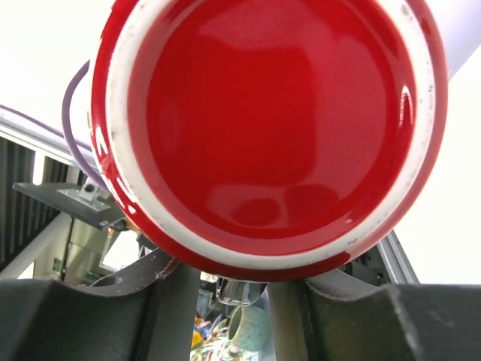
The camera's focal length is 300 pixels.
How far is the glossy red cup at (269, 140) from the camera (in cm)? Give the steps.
Physical size ≈ 7.5 cm
Opposite edges: (92, 140), (440, 140)
Apparent size = 440 - 92 = 348 px
Depth = focal length * physical size / apparent size = 300 * 7.5 / 348 = 6.5 cm
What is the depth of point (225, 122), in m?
0.070
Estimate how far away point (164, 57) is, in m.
0.064
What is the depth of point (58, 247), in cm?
422.7
